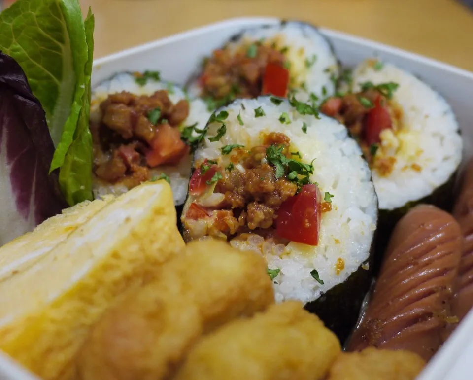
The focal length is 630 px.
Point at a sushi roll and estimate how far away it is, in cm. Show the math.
Location: (289, 200)
Endpoints: (222, 108), (360, 303)
Span in the image = √((360 - 222)² + (303 - 108)²) = 239 px
Real span ≈ 5.5 cm
Depth = focal length × real span / span in the image = 630 × 5.5 / 239 = 14.5 cm
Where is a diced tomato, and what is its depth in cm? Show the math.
Location: (300, 217)
Endpoints: (293, 241), (311, 184)
Span in the image = √((311 - 293)² + (241 - 184)²) = 60 px
Real span ≈ 1.3 cm
Depth = focal length × real span / span in the image = 630 × 1.3 / 60 = 13.7 cm
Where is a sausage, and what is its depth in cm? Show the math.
Location: (413, 285)
Endpoints: (390, 348), (439, 209)
Span in the image = √((439 - 390)² + (348 - 209)²) = 147 px
Real span ≈ 3.4 cm
Depth = focal length × real span / span in the image = 630 × 3.4 / 147 = 14.6 cm
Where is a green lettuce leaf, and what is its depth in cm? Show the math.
Location: (81, 140)
Endpoints: (74, 203), (90, 10)
Span in the image = √((90 - 74)² + (203 - 10)²) = 194 px
Real span ≈ 4.7 cm
Depth = focal length × real span / span in the image = 630 × 4.7 / 194 = 15.3 cm
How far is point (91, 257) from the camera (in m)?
0.110
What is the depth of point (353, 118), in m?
0.181
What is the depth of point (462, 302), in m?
0.140
